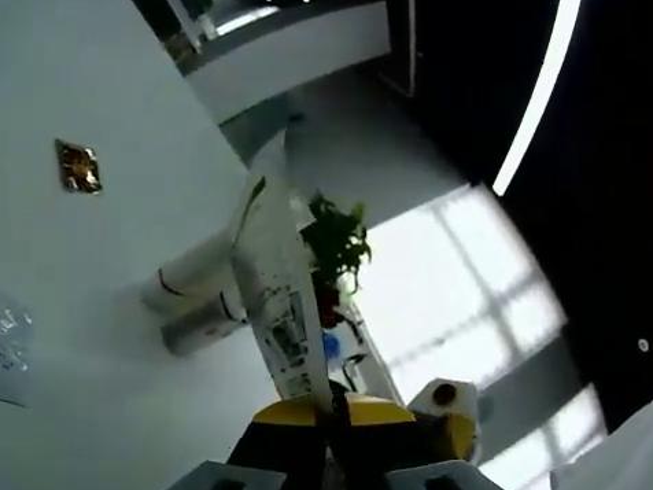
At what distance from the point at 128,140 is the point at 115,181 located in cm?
10.6

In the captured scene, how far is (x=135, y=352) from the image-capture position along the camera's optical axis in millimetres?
193

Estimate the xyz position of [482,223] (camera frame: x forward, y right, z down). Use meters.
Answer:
(2.522, 1.499, -0.238)

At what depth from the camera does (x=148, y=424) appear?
6.29 inches

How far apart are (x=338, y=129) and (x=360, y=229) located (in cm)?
224.8

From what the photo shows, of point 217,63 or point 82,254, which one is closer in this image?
point 82,254

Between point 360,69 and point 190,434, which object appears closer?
point 190,434

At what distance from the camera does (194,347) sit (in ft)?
0.86

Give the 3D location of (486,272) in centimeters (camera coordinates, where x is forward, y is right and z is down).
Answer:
(234.7, 144.9, 22.2)

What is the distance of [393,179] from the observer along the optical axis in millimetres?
2794

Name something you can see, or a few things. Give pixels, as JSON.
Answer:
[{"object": "flat pouch", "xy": [283, 295]}, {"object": "white table", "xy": [63, 455]}, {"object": "small gold wrapper", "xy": [78, 165]}]

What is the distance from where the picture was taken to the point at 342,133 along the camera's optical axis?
9.983 ft

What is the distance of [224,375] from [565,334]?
302.6 centimetres

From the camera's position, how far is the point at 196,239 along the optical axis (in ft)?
1.43

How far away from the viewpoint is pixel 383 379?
2135 mm

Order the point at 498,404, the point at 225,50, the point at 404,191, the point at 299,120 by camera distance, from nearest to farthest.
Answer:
the point at 498,404, the point at 225,50, the point at 404,191, the point at 299,120

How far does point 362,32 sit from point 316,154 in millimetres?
1432

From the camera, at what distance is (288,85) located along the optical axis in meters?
2.64
